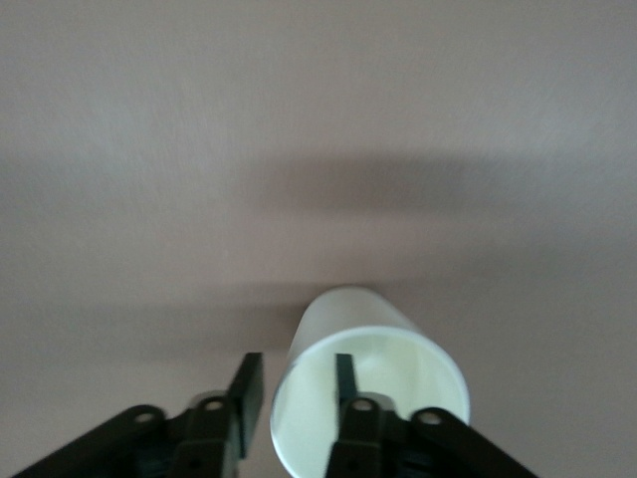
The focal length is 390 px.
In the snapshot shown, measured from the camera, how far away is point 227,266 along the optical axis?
0.22 metres

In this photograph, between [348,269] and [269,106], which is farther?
[348,269]

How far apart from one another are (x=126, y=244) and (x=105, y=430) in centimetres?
12.9

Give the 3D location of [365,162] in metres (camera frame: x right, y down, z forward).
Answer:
(0.024, -0.044, 0.211)

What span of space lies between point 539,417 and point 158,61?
0.31 m

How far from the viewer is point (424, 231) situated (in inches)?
8.72

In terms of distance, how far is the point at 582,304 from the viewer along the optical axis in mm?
238

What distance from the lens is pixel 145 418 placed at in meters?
0.11

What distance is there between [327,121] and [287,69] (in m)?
0.03

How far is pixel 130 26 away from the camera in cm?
19.0

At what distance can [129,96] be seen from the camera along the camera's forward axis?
0.646 feet

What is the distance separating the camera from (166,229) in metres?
0.21

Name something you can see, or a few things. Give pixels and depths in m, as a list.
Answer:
- cup (398, 382): 0.205 m

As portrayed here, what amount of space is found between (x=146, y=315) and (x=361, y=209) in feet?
0.45

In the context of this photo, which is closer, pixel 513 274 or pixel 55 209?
pixel 55 209

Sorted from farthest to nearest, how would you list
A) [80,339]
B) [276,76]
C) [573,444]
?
[573,444]
[80,339]
[276,76]

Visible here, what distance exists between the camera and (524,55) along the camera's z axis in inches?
8.09

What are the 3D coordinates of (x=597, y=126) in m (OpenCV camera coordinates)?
(0.156, -0.066, 0.216)
